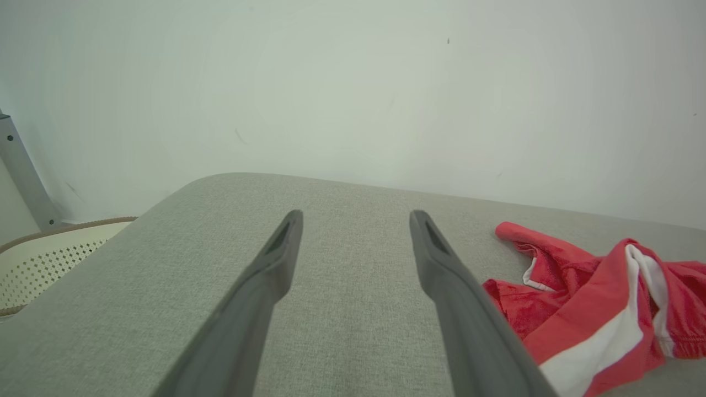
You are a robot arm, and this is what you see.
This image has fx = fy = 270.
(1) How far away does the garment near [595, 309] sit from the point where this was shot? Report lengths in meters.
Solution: The camera is 0.185 meters from the garment near [595, 309].
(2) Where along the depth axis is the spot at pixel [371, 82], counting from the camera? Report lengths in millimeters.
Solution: The depth is 495 millimeters.
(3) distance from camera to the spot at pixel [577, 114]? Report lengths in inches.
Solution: Depth: 19.7 inches.
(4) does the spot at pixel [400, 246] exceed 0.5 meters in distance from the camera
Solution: No
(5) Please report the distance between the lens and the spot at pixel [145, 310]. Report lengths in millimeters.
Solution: The camera is 213 millimeters from the spot at pixel [145, 310].
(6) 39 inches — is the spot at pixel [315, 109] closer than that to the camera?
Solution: Yes
